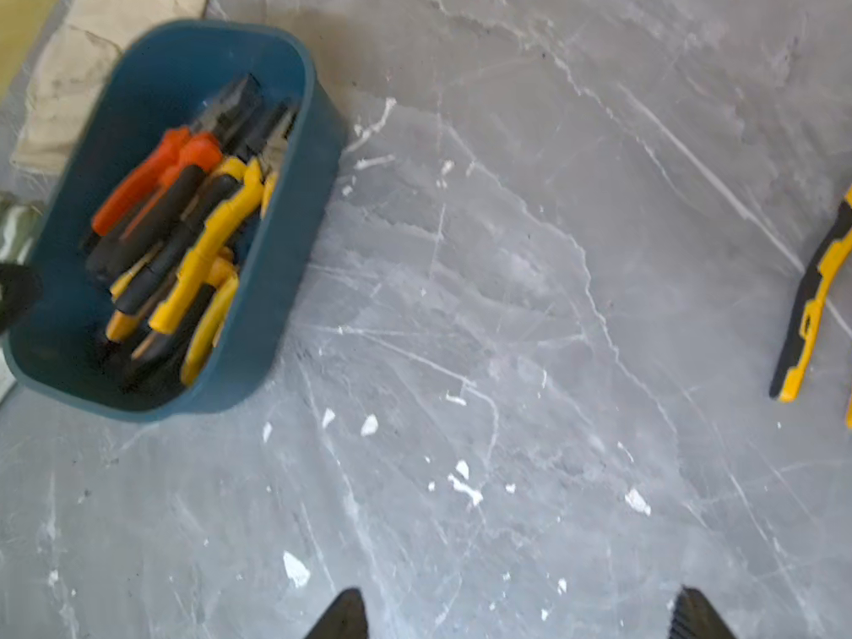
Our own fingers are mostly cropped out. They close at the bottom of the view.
wrist view, how much up or down to line the jaws with the dark teal storage box seen at column 171, row 73? In mm, please.
Answer: 40 up
remaining TCP advance to the dark teal storage box seen at column 171, row 73? In mm, please.
Answer: 356
Operator question: is the dark teal storage box seen at column 171, row 73 to the gripper's left in this view?
Answer: Yes
